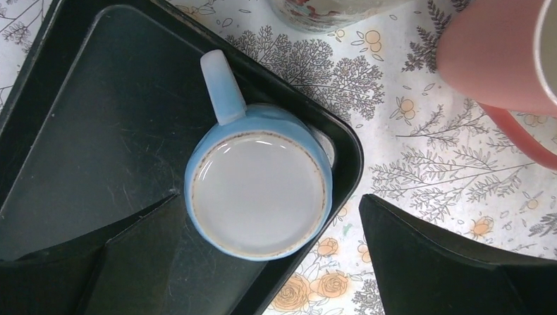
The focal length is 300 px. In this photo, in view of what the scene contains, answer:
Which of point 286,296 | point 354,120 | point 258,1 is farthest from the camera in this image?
point 286,296

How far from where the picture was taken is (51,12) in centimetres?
19.3

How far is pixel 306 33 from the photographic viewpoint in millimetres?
224

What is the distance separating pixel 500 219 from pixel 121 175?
1.078 ft

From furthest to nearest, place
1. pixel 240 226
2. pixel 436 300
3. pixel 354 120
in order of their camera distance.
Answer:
pixel 354 120
pixel 240 226
pixel 436 300

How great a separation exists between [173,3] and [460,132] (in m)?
0.244

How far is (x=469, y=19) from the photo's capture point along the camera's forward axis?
0.187 metres

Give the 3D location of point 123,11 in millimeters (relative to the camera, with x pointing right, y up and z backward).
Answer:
(-111, 105, -216)

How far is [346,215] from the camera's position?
0.261 meters

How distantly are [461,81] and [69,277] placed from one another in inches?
9.17

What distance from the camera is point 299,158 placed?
15.4 centimetres

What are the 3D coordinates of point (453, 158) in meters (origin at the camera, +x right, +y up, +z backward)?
(0.146, -0.001, -0.253)

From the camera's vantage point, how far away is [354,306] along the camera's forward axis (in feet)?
0.929

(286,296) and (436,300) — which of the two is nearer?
(436,300)

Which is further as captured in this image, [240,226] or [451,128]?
[451,128]

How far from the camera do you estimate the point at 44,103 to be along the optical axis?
224mm

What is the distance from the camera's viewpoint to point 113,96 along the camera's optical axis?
0.752ft

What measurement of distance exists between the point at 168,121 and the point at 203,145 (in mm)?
95

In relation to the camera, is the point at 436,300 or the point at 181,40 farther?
the point at 181,40

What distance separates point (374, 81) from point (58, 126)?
248 mm

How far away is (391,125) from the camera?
9.60 inches

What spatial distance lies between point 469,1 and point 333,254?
0.746 feet

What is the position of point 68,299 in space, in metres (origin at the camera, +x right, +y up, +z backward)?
(-0.046, -0.031, -0.066)
